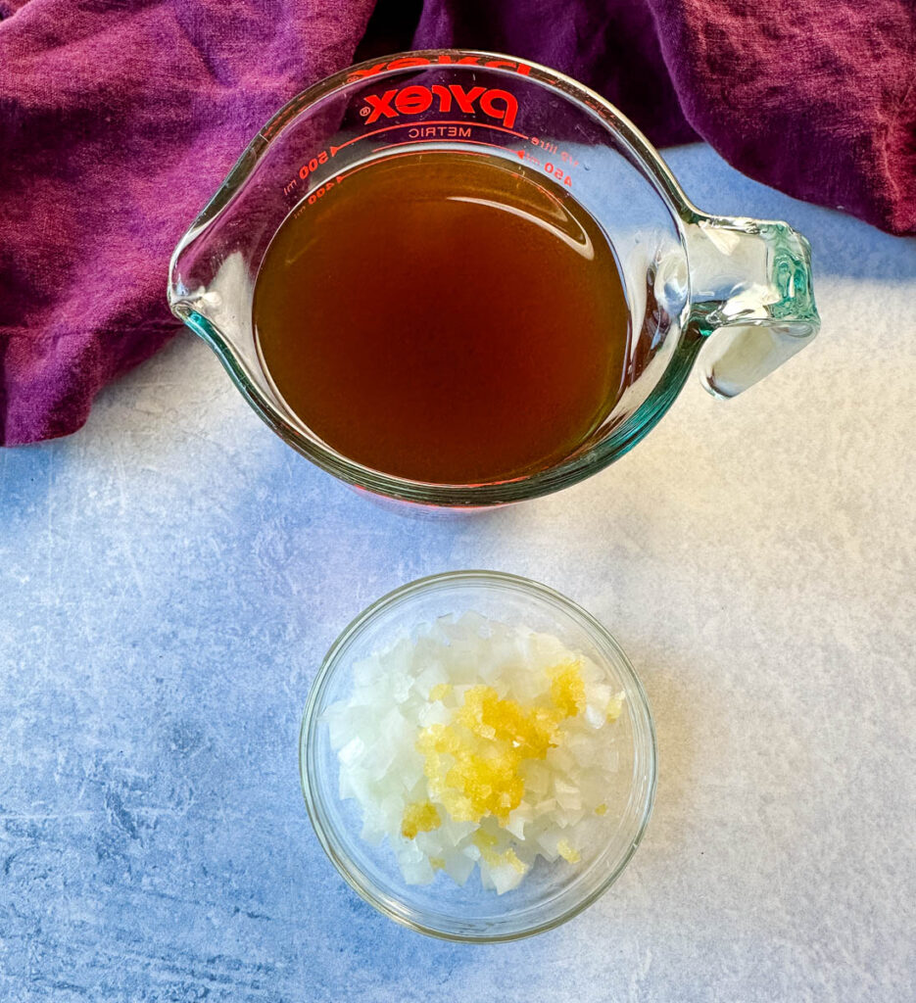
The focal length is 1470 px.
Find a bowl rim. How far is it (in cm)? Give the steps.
Position in the image: (313, 719)
Opposite edges: (455, 938), (482, 569)
Span in pixels = √((482 - 455)² + (938 - 569)²) = 370 px
Actual span ≈ 11.4 cm
Distance = focal length · actual span / span in pixels = 1470 · 11.4 / 370 = 45.3 cm
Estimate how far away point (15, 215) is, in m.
0.461
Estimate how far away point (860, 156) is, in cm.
45.8
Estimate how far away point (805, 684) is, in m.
0.465
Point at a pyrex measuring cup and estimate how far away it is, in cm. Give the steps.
Position in the image: (559, 139)
Opposite edges: (218, 190), (810, 300)
Span in pixels = √((810 - 218)² + (300 - 190)²) = 602 px
Actual span ≈ 16.6 cm
Distance = focal length · actual span / span in pixels = 1470 · 16.6 / 602 = 40.5 cm
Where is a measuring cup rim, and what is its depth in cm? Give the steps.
Position in the image: (392, 482)
Opposite edges: (304, 92), (589, 473)
Span in pixels = √((589 - 304)² + (473 - 92)²) = 476 px
Actual span ≈ 12.4 cm
Distance = focal length · actual span / span in pixels = 1470 · 12.4 / 476 = 38.3 cm
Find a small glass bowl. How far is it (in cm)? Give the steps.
Position in the image: (546, 878)
Opposite edges: (453, 574), (501, 937)
Span in pixels = √((501 - 453)² + (937 - 574)²) = 366 px
Actual span ≈ 11.3 cm
Distance = focal length · actual span / span in pixels = 1470 · 11.3 / 366 = 45.4 cm
